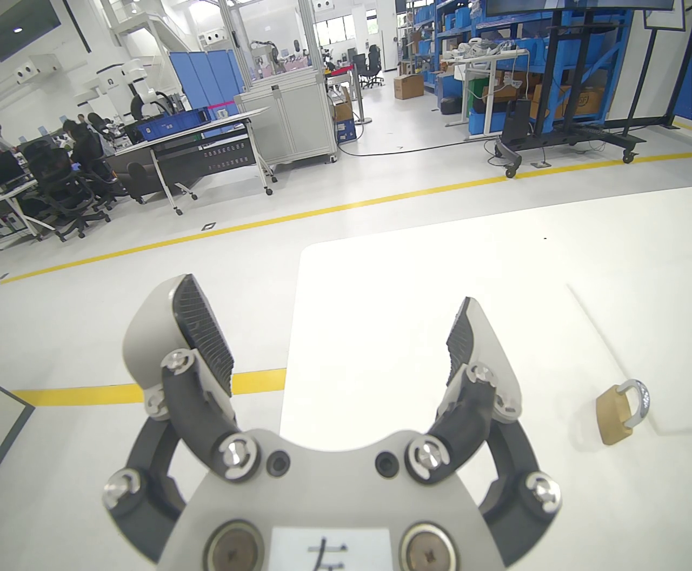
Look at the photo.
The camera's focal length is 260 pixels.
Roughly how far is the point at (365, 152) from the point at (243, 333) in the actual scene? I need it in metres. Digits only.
2.55
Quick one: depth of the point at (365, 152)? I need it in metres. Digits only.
2.95
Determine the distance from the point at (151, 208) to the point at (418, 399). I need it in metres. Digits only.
3.73
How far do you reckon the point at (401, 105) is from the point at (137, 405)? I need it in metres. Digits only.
5.24
